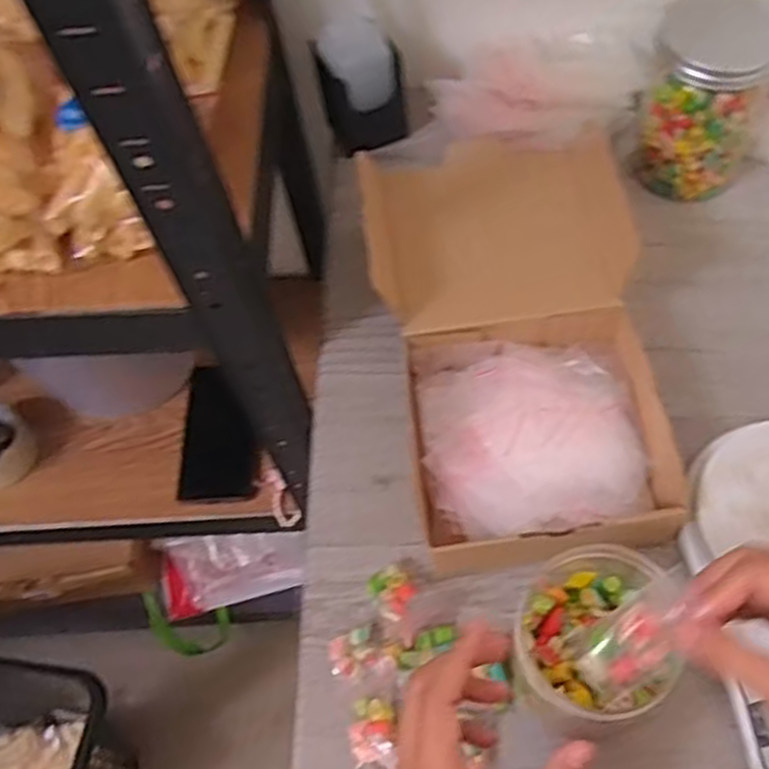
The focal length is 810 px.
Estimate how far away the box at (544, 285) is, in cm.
57.9
